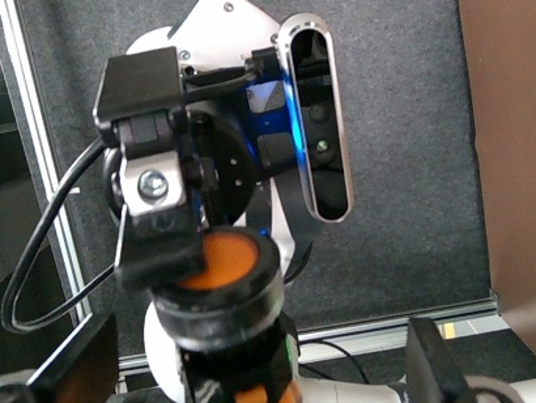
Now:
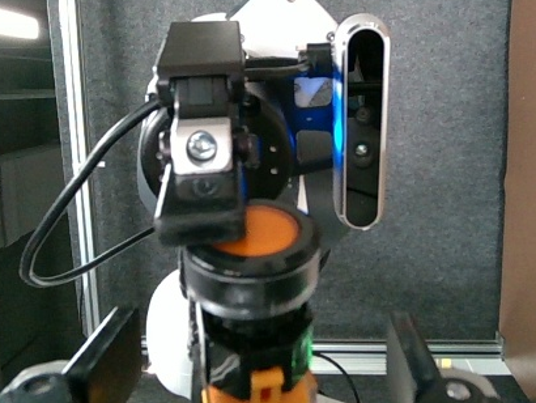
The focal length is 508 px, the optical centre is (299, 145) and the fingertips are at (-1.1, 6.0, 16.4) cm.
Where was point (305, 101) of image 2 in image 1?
[260, 106]
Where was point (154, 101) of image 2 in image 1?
[102, 142]
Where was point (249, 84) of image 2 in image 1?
[197, 105]
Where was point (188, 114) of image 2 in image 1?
[136, 154]
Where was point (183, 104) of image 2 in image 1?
[129, 144]
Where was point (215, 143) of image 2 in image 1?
[165, 179]
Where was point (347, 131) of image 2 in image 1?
[304, 130]
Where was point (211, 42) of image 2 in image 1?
[148, 76]
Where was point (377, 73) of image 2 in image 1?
[323, 71]
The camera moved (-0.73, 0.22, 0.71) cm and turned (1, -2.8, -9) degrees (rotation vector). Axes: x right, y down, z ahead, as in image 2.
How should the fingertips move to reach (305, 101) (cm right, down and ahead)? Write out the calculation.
Same point in image 1: (260, 106)
Lens distortion: small
Without the rotation = (260, 106) rotated by (-1, 2.8, 9) degrees = (291, 111)
Disparity in x = 291 − 305 = -14 px
Pixels from centre = 291 − 299 = -8 px
Depth = (focal length × move right − pixels from centre × move ahead) / disparity = (508 × (-0.73) − (-8) × 0.71) / (-14) = (-370.84 − (-5.68)) / (-14) = -365.16 / (-14) = 26.1 cm
Right of the camera = (x − centre x) × depth / focal length = (305 − 299) × 26.1 / 508 = 0.3 cm
Down from the camera = (y − centre y) × depth / focal length = (101 − 145) × 26.1 / 508 = -2.3 cm
From the fingertips = (right, down, depth) − fingertips = (0.3, -2.3, 26.1) − (-1.1, 6.0, 16.4) = (1.4, -8.3, 9.7) cm
Between the fingers? no
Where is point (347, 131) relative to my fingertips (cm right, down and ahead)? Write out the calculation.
Same point in image 1: (304, 130)
Lens distortion: small
Without the rotation = (304, 130) rotated by (-1, 2.8, 9) degrees = (330, 142)
Disparity in x = 330 − 347 = -17 px
Pixels from centre = 330 − 299 = 31 px
Depth = (focal length × move right − pixels from centre × move ahead) / disparity = (508 × (-0.73) − 31 × 0.71) / (-17) = (-370.84 − 22.01) / (-17) = -392.85 / (-17) = 23.1 cm
Right of the camera = (x − centre x) × depth / focal length = (347 − 299) × 23.1 / 508 = 2.2 cm
Down from the camera = (y − centre y) × depth / focal length = (131 − 145) × 23.1 / 508 = -0.6 cm
From the fingertips = (right, down, depth) − fingertips = (2.2, -0.6, 23.1) − (-1.1, 6.0, 16.4) = (3.3, -6.6, 6.7) cm
Between the fingers? no
